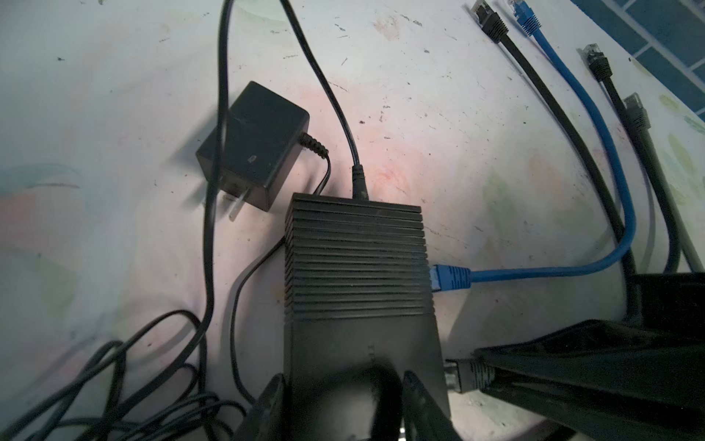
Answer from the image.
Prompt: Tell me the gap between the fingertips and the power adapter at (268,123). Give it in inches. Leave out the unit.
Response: 4.5

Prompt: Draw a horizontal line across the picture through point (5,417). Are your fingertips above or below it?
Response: above

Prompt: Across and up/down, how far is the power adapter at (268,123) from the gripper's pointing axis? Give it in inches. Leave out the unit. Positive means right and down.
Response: [-1.4, -3.2]

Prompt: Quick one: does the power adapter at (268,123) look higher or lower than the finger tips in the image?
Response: higher

